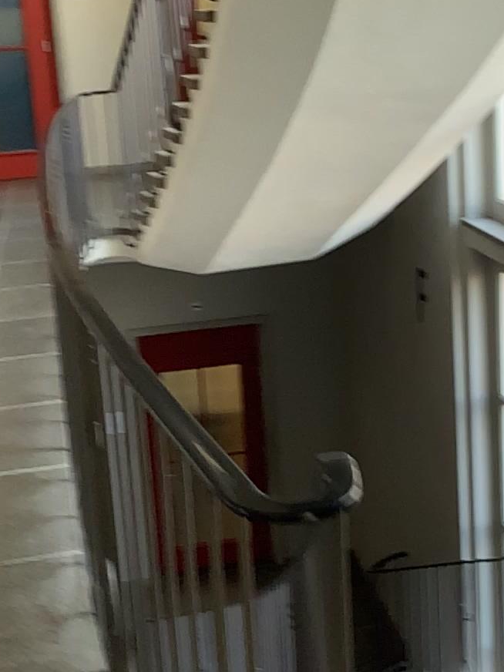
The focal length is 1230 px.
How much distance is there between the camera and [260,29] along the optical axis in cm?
463

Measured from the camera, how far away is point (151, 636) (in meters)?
2.11

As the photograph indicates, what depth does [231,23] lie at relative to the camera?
466cm

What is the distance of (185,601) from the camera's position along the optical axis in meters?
1.92

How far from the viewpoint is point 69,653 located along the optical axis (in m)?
2.97

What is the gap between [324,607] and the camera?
5.45 feet
